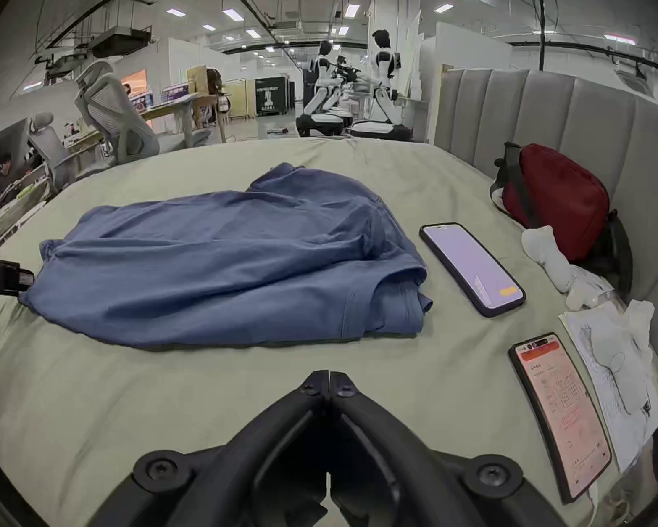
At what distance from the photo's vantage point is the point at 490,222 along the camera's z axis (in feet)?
1.178

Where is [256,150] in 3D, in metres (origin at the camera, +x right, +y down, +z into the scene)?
(-0.239, -0.372, 0.712)

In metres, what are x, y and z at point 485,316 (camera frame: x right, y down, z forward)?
(0.158, 0.054, 0.205)

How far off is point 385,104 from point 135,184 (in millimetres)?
2753

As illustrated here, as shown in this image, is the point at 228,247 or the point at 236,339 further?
the point at 228,247

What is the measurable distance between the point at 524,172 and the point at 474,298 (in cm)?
32.8

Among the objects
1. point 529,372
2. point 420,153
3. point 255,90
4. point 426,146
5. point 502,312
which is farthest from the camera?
point 255,90

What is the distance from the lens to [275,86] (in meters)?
6.066

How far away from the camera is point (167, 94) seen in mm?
1422

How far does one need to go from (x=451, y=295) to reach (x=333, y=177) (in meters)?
0.280

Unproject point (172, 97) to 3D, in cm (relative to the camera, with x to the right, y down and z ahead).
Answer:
(-134.4, -142.8, 144.3)

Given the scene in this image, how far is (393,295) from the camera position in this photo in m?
0.205

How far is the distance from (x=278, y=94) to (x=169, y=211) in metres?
7.991

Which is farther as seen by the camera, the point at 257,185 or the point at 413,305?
the point at 257,185

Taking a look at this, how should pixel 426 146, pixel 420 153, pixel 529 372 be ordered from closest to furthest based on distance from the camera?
pixel 529 372 → pixel 420 153 → pixel 426 146

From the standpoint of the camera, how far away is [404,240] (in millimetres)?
275

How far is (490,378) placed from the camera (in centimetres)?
15.4

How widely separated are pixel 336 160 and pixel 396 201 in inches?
10.88

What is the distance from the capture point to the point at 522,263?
270 millimetres

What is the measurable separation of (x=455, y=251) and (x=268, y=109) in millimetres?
8267

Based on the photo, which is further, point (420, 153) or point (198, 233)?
point (420, 153)

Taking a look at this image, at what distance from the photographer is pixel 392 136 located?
2.448m

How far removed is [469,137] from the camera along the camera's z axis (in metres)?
0.645
